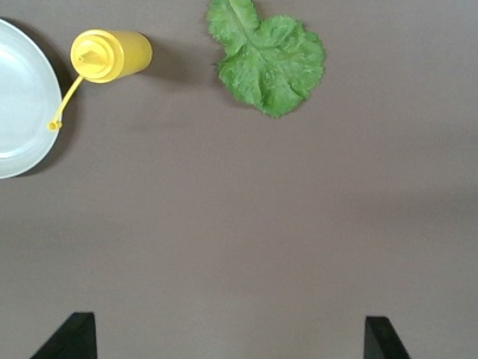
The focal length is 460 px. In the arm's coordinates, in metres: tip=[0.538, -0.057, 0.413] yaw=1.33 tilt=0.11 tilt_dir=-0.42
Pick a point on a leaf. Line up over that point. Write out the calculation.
Leaf: at (273, 65)
Where the gripper would land: (259, 131)
Gap right in the picture ≈ 0.018 m
Gap up in the picture ≈ 0.081 m
Picture right, in the arm's axes = (cos(yaw), sin(yaw)) = (cos(1.33), sin(1.33)) = (0.238, 0.971)
Picture up, in the arm's axes = (-sin(yaw), cos(yaw)) = (-0.971, 0.238)
Move = gap right × picture right + gap up × picture up = 0.018 × (0.238, 0.971) + 0.081 × (-0.971, 0.238) = (-0.074, 0.037) m
Goal = tip + move = (0.538, -0.057) + (-0.074, 0.037) = (0.464, -0.020) m
Distance to move = √((-0.074)² + 0.037²) = 0.083 m
Lined up before the move (within 0.02 m)? 0.083 ≥ 0.02, so no
